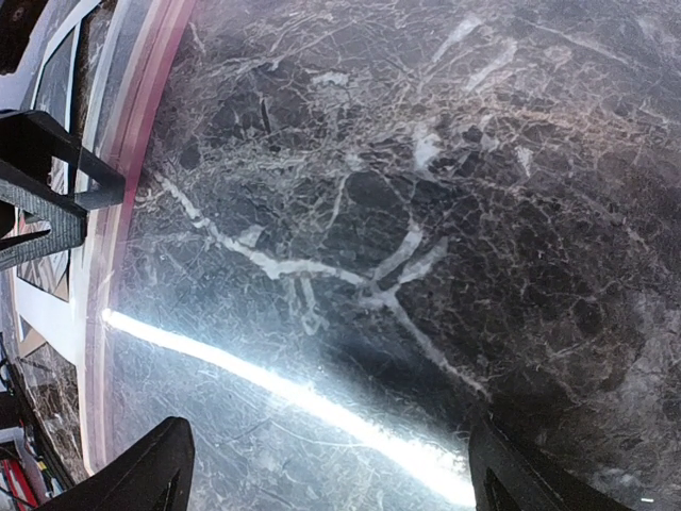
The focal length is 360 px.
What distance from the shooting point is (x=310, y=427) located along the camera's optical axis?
0.418 feet

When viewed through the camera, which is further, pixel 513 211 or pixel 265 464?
pixel 265 464

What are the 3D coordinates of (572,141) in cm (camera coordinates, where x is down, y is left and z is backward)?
(-3.2, -6.8, -8.4)

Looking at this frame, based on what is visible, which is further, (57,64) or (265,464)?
(57,64)

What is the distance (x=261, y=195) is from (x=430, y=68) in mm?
78

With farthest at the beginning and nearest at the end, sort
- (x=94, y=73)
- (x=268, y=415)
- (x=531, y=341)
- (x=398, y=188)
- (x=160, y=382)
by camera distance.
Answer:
(x=94, y=73) > (x=160, y=382) > (x=268, y=415) > (x=398, y=188) > (x=531, y=341)

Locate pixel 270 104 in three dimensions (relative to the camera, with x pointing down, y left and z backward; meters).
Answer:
(-0.062, 0.024, -0.139)

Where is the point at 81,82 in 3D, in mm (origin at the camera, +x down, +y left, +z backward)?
(-168, 241, -268)

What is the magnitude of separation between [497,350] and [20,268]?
0.521 meters

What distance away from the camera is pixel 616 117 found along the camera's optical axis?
76 mm

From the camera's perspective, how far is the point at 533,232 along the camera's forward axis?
0.090m

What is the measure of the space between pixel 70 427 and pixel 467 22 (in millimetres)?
436

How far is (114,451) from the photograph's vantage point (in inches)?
8.69

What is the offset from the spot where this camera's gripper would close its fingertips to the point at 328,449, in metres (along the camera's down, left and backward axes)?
(0.020, 0.001, -0.030)

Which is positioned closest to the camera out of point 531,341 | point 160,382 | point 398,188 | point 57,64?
point 531,341

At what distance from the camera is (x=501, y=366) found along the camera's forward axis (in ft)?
0.309

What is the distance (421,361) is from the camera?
0.350 feet

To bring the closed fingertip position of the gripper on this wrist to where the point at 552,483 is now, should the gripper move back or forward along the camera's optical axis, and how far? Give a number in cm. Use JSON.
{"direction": "back", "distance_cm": 3.9}

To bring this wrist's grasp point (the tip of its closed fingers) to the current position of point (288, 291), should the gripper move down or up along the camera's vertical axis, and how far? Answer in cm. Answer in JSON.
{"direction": "up", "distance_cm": 3.9}

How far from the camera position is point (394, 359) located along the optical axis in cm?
11.1

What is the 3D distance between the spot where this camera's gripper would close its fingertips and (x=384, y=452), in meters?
0.030

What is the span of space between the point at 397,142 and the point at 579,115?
5.8 centimetres

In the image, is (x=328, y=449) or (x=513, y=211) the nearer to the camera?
(x=513, y=211)

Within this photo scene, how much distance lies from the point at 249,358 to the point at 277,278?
0.120 ft

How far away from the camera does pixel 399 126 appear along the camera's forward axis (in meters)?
0.111

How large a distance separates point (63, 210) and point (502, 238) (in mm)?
157

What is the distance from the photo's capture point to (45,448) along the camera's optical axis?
0.359m
